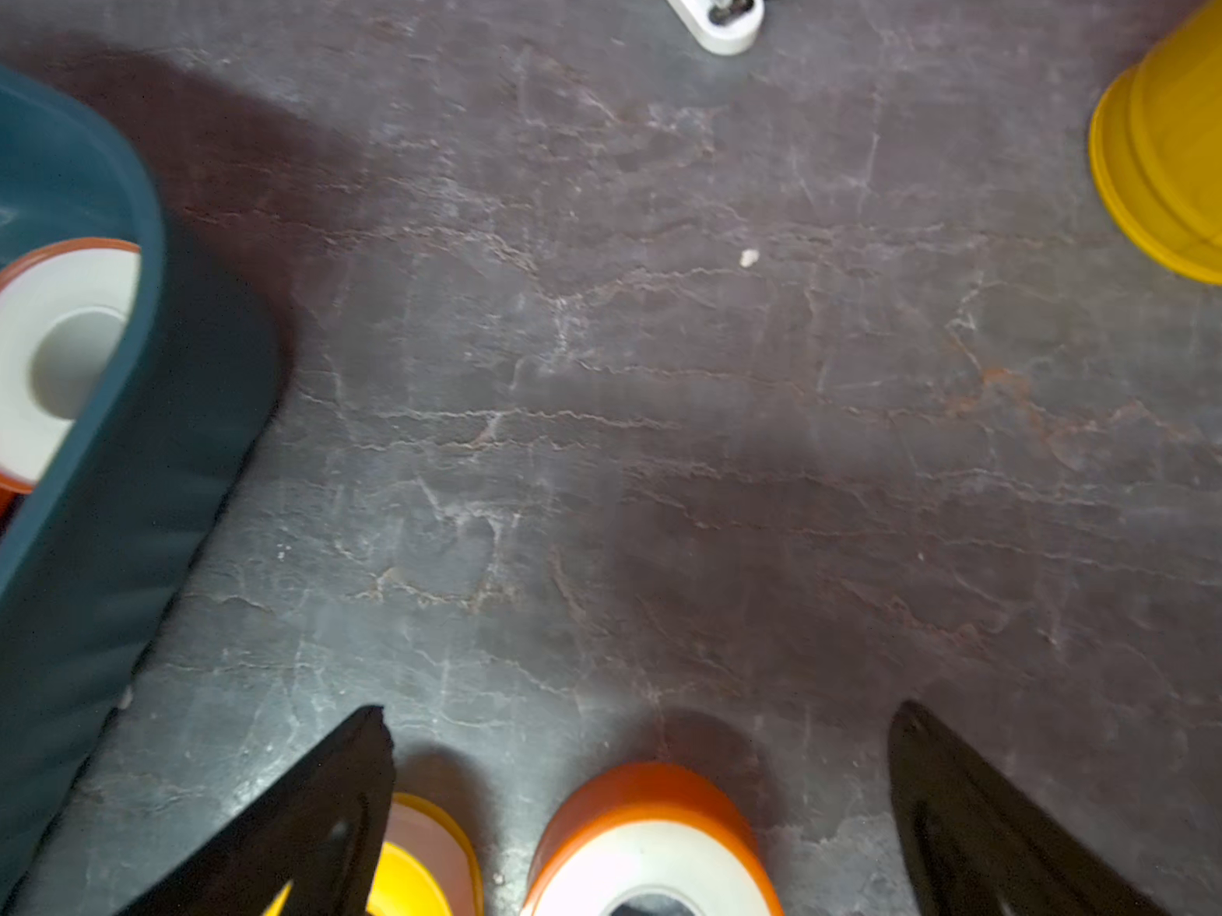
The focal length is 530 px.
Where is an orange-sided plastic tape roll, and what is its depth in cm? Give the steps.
Pixel: (649, 833)
Edges: (541, 839), (753, 839)
Apparent span = 753 - 541 = 212 px
Real span ~ 5.8 cm
Depth = focal length * real span / apparent span = 530 * 5.8 / 212 = 14.5 cm
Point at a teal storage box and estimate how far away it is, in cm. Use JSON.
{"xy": [15, 171], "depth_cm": 16.9}
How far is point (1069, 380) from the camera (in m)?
0.185
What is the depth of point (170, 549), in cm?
14.3
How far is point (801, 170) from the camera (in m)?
0.198
